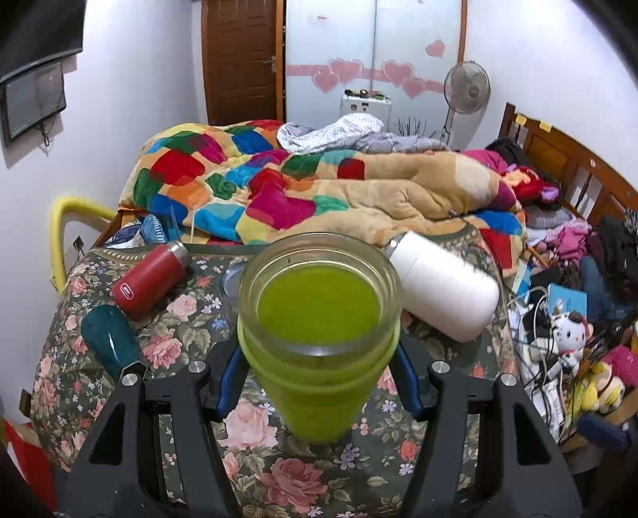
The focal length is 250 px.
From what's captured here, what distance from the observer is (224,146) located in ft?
2.566

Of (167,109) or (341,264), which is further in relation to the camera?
(167,109)

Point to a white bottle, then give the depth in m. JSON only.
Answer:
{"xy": [443, 295], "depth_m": 0.225}

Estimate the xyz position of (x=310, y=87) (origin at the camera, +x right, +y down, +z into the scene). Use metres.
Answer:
(-0.077, -1.364, 1.634)

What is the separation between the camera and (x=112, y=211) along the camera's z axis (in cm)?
103.3

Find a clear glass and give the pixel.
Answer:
(233, 281)

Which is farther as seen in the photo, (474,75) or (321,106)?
(321,106)

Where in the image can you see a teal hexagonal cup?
[109, 342]

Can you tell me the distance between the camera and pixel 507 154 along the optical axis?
91.9cm

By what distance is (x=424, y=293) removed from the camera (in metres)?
0.238

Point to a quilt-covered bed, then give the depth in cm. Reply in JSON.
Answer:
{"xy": [319, 191], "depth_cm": 63.5}

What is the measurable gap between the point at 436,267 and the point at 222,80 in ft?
9.185

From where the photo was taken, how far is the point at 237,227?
0.524 meters

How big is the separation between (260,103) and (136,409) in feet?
9.074

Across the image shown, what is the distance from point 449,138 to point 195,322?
2.354m

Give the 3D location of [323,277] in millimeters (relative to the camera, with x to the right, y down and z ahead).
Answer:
(1, 7, 77)

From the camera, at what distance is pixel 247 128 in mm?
893

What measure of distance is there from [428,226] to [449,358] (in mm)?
384

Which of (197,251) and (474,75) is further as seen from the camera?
(474,75)

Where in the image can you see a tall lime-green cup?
(319, 342)

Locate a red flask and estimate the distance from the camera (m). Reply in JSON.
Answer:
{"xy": [149, 279], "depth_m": 0.260}

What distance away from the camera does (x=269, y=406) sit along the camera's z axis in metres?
0.208

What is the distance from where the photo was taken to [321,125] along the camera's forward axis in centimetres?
185.6
